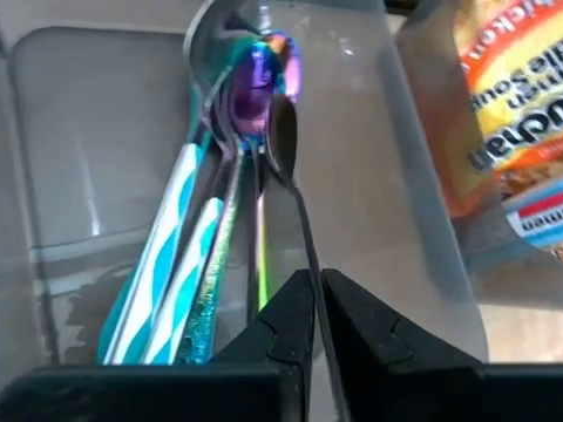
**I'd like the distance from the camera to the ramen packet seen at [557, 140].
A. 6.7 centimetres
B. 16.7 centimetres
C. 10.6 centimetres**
B

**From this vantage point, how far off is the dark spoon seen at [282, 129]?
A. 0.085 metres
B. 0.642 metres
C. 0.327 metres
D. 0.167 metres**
D

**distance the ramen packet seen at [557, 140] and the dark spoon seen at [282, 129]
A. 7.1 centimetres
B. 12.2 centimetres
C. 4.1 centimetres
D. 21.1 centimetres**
B

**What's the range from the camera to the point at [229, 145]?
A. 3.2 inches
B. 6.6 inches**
B

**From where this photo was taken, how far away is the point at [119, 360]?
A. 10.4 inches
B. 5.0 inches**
B

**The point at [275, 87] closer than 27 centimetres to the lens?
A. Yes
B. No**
A

